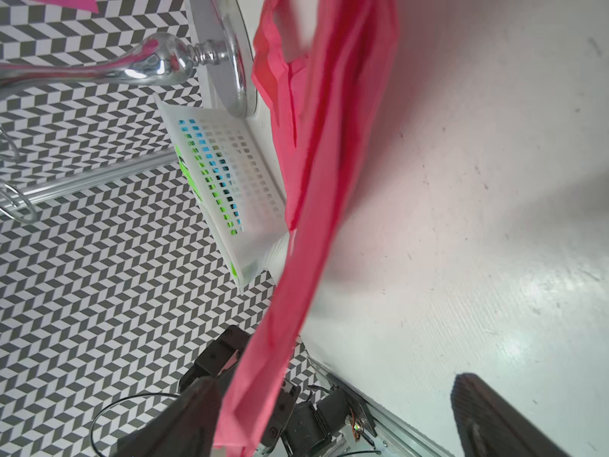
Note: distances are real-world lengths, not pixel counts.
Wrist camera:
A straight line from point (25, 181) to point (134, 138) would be 27 centimeters long.
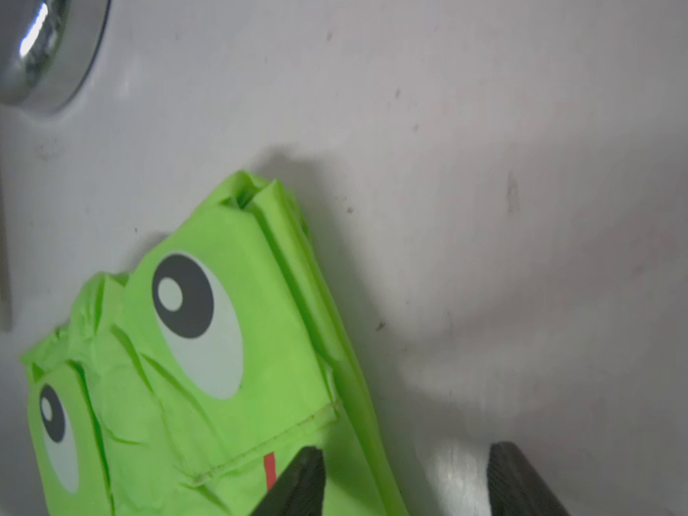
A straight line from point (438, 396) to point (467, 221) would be 5 centimeters long.
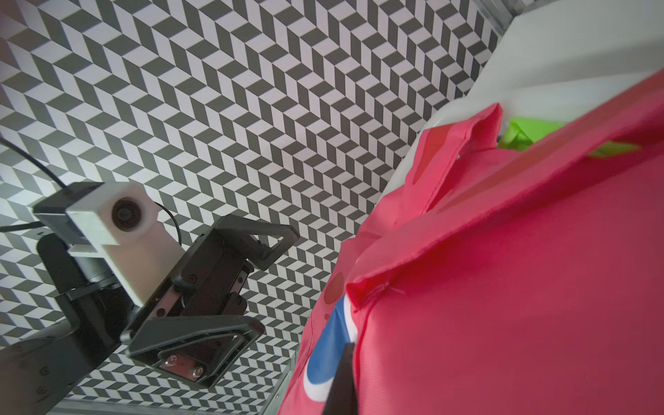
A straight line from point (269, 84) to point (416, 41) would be 26 centimeters long.
